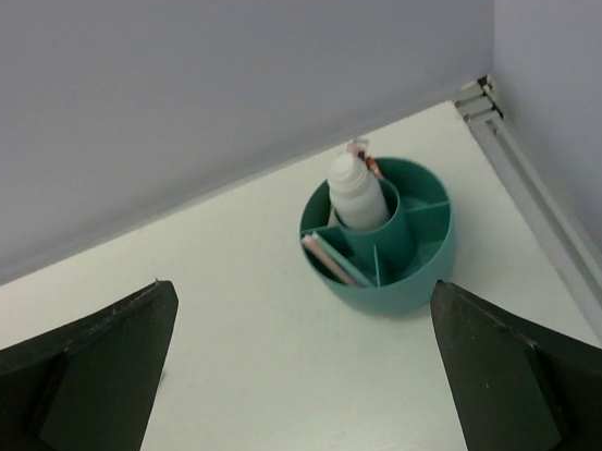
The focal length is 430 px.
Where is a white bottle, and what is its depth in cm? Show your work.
Position in the image: (355, 193)
Opposite edges: (331, 203), (378, 182)
Span in pixels = sqrt((378 - 331)^2 + (203 - 182)^2) = 51 px
True span: about 4.4 cm
Depth = focal length * true span / span in pixels = 430 * 4.4 / 51 = 37.1 cm
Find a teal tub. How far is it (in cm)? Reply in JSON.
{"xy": [403, 292], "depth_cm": 38.1}
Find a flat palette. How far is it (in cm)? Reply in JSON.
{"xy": [330, 261], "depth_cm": 41.5}
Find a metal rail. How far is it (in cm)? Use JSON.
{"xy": [544, 219], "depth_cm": 45.9}
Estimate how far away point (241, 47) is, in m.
0.500
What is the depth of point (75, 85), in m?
0.501
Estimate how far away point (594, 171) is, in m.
0.415
